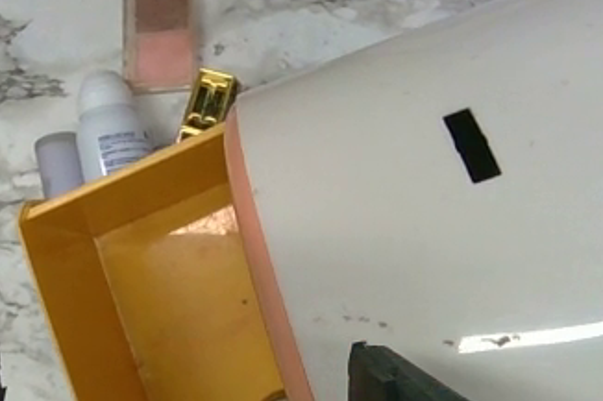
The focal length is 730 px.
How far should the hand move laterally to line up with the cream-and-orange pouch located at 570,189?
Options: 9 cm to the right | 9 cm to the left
9 cm to the right
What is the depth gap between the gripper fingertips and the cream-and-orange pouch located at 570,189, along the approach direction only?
4 cm.
